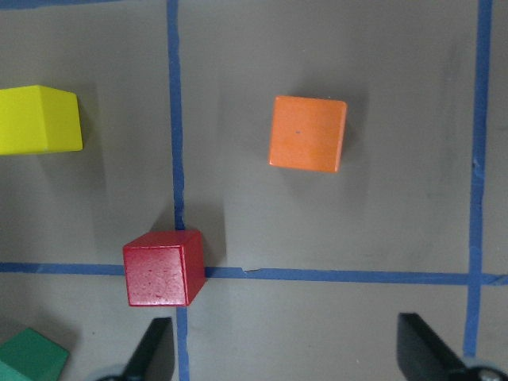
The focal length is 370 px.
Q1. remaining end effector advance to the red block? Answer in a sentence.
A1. I'd say 4.7 inches.

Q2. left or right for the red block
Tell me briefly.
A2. Going by the photo, left.

